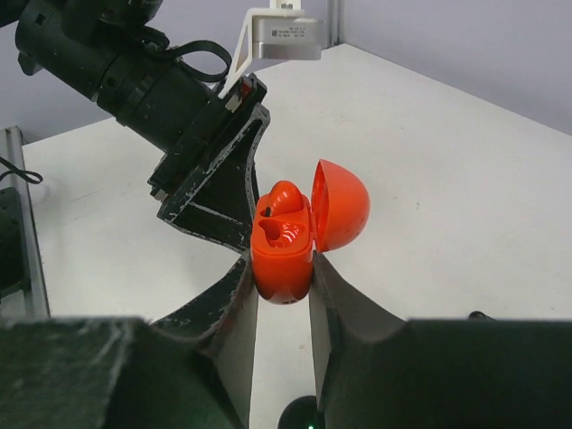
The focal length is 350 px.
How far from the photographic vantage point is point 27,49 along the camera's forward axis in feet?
0.677

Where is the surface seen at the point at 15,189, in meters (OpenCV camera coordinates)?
(-0.382, -0.036, 0.494)

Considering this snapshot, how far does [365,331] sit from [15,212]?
1.742 ft

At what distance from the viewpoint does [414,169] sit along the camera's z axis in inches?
18.85

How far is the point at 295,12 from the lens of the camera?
0.203m

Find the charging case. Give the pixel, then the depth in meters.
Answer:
(284,246), 0.115 meters

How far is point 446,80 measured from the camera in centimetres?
67.2

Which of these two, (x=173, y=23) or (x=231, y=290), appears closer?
(x=231, y=290)

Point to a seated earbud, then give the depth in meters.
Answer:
(284, 198), 0.130 meters

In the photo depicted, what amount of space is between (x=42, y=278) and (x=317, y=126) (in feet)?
1.398

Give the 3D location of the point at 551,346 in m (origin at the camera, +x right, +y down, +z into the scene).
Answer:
(0.025, 0.012, 0.033)

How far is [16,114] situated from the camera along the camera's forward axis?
0.631 m

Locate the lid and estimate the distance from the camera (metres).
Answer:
(341,205), 0.106 metres

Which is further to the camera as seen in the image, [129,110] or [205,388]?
[129,110]

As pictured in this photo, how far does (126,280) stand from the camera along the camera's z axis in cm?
37.4

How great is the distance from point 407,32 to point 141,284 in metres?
0.681

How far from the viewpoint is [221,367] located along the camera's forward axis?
6.3cm

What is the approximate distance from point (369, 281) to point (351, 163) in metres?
0.198

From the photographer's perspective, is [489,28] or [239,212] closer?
[239,212]

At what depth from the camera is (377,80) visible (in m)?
0.681
